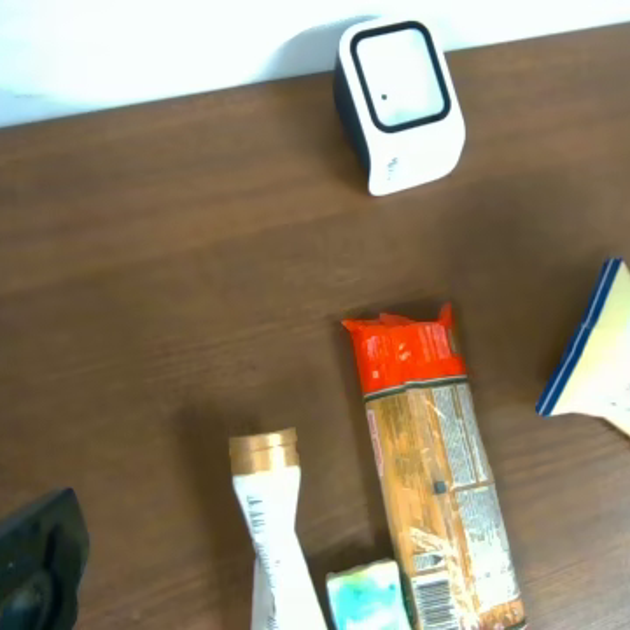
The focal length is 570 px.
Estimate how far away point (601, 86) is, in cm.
60.1
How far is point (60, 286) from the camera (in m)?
0.454
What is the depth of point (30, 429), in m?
0.420
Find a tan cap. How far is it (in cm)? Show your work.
Location: (265, 452)
Edges: (231, 457), (295, 447)
Size in the image = sqrt((295 - 231)^2 + (457 - 447)^2) = 65 px
Real size: about 4.4 cm
Depth = focal length * real size / size in the image = 570 * 4.4 / 65 = 38.6 cm
